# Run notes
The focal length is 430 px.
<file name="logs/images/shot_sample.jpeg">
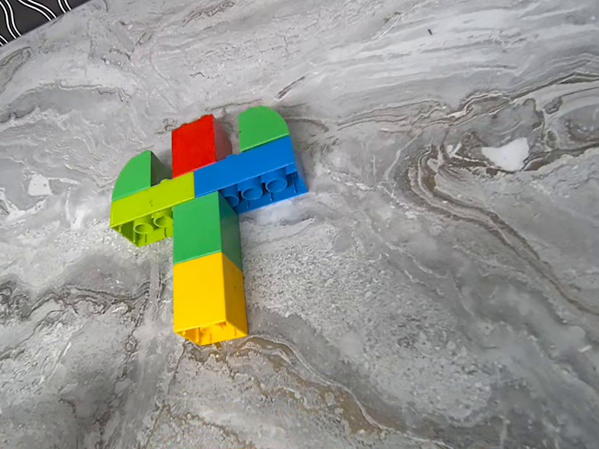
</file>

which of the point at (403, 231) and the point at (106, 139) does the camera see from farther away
The point at (106, 139).
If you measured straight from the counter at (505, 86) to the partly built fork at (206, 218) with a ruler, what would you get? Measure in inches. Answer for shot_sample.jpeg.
7.3 inches.
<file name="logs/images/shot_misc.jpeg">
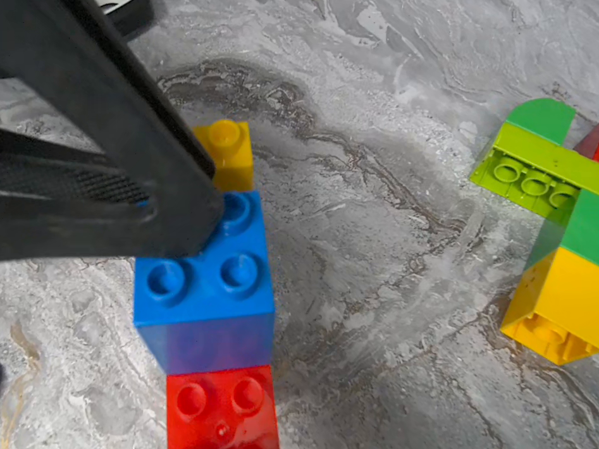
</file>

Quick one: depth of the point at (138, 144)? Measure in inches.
3.0 inches.
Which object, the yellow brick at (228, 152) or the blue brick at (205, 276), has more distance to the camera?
The yellow brick.
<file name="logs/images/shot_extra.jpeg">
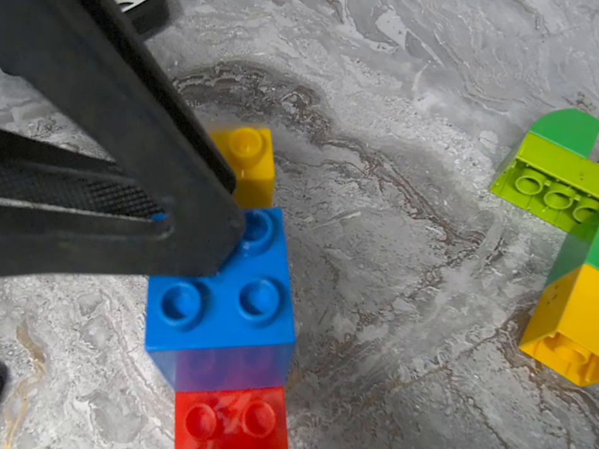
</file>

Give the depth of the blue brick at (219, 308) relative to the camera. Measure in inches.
3.4 inches.
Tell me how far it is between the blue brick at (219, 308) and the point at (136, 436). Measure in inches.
5.8 inches.
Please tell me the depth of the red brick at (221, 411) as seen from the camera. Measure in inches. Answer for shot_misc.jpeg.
4.3 inches.
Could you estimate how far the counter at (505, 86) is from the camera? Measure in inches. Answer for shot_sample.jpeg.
10.6 inches.
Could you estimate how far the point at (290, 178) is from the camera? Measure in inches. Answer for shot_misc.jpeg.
10.8 inches.
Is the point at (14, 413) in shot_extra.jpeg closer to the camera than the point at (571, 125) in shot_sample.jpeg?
Yes.
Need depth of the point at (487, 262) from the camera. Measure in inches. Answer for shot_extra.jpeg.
10.1 inches.
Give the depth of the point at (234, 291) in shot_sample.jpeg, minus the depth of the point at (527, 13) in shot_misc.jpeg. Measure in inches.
-4.9 inches.
